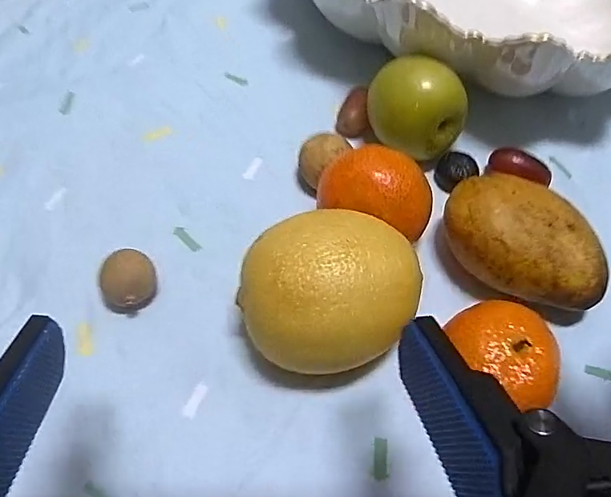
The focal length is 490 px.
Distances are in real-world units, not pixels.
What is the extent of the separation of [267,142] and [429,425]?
0.565ft

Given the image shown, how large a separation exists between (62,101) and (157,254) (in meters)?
0.128

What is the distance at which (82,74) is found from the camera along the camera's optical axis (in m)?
0.266

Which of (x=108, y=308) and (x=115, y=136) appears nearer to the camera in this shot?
(x=108, y=308)

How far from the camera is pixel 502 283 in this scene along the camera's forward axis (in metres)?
0.180

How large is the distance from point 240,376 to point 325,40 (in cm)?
21.5

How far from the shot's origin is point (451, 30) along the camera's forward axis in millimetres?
199

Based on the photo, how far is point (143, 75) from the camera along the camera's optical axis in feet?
0.873

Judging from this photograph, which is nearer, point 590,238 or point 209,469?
point 209,469

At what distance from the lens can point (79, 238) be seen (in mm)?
202

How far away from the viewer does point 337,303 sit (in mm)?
145

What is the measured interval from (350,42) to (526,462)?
0.896 feet

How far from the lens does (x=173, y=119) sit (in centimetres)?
24.6

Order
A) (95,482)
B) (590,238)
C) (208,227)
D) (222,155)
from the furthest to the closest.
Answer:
(222,155), (208,227), (590,238), (95,482)

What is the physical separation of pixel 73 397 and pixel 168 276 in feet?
0.206

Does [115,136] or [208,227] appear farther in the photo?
[115,136]

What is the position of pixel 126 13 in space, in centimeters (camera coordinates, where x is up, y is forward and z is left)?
(16.9, 30.8, 12.6)

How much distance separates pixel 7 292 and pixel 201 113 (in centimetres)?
13.5

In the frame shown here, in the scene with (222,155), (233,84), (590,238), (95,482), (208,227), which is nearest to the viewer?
(95,482)

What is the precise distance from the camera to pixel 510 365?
14.2cm

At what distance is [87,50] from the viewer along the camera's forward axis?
28.0 cm

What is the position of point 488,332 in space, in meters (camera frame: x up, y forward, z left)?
(-0.028, 0.150, -0.059)

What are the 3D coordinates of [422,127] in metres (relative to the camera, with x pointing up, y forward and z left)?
(0.052, 0.210, -0.053)
